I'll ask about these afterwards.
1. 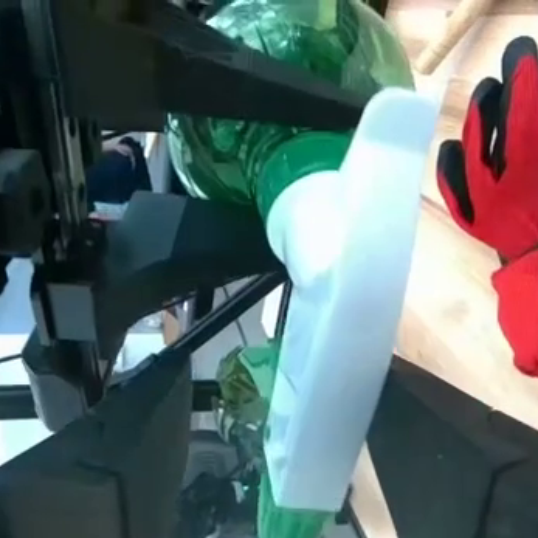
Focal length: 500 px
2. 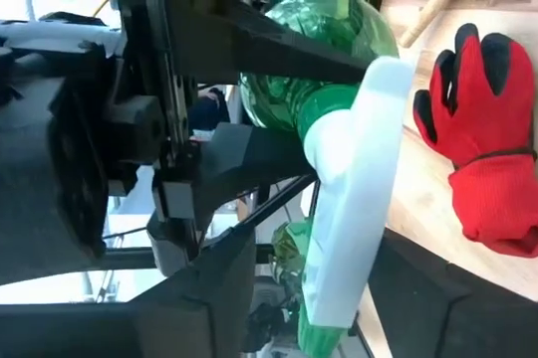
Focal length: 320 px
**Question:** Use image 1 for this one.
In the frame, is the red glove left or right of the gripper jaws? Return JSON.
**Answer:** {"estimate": "right"}

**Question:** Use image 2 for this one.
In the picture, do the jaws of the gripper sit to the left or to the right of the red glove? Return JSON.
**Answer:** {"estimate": "left"}

